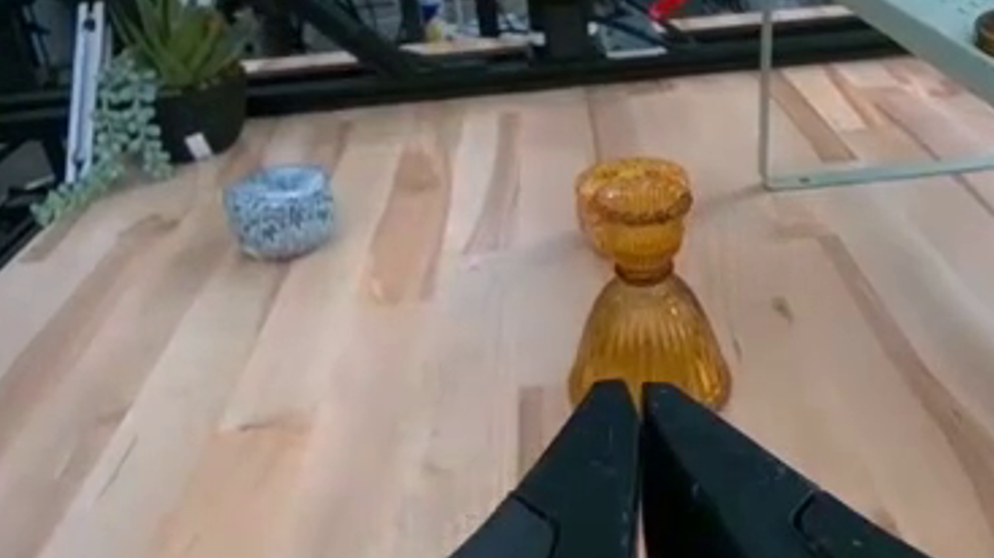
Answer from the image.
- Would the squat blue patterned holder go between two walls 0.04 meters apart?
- no
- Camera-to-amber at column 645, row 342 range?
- 0.369 meters
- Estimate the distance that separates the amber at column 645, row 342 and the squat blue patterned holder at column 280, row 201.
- 0.256 meters
